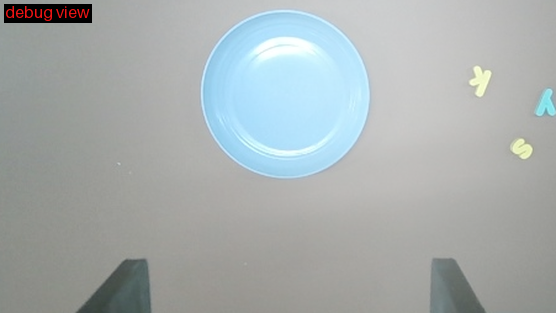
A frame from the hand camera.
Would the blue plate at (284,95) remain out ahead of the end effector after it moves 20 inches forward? Nope.
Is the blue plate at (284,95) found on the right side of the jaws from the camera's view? Nope.
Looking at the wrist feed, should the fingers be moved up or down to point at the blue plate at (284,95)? up
